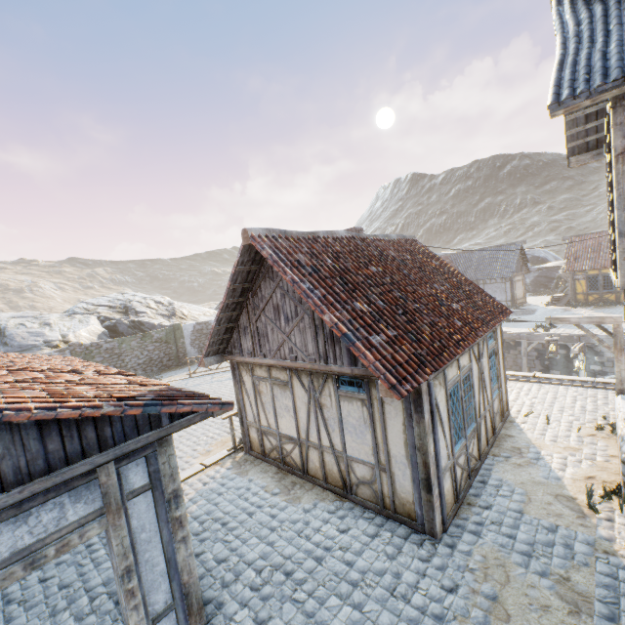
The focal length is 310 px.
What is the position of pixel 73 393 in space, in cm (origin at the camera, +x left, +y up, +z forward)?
(331, -112, 433)

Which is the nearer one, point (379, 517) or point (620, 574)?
point (620, 574)

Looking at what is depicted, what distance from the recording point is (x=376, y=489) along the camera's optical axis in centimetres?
631

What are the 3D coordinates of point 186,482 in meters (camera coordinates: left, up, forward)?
(3.38, -4.55, 8.34)

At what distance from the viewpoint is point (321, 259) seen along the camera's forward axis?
688 centimetres

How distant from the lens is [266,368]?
8.15 metres

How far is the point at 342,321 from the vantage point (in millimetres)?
5316

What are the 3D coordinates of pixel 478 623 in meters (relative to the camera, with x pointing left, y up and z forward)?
(-2.21, -4.16, 4.18)

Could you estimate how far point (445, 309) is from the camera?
25.6 feet

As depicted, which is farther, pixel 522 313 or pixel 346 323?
pixel 522 313

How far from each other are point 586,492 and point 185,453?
401 inches

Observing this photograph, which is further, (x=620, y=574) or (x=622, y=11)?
(x=622, y=11)

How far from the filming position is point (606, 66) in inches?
183

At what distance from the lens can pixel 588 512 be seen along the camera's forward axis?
5.69m

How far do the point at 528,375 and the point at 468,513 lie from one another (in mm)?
8250

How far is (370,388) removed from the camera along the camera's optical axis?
6012 millimetres

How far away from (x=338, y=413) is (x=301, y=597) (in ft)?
9.77

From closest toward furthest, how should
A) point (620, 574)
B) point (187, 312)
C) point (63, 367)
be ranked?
point (620, 574)
point (63, 367)
point (187, 312)

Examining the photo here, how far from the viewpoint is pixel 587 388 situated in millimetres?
10664

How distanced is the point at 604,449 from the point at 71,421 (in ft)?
34.5

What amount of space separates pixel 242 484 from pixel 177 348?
18067 millimetres

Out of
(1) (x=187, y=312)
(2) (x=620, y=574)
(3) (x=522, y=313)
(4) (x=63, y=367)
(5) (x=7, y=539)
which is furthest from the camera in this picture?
(1) (x=187, y=312)

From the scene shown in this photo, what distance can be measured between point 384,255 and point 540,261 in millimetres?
49425
